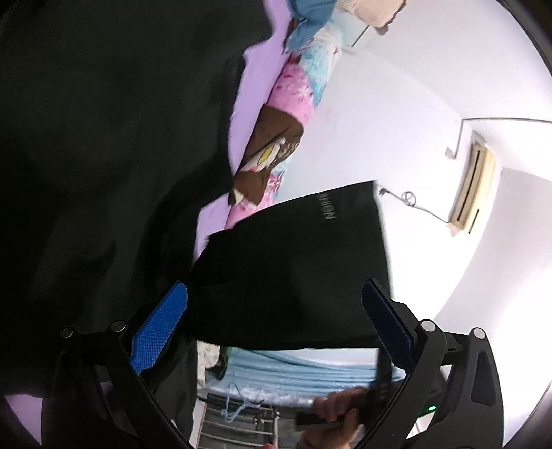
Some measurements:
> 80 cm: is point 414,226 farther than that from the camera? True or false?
true
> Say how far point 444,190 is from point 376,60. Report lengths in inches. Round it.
45 in
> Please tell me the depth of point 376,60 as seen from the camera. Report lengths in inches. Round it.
42 in
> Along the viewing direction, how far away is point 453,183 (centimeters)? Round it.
130 cm
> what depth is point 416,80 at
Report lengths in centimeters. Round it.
107 cm
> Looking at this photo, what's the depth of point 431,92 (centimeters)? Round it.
108 cm
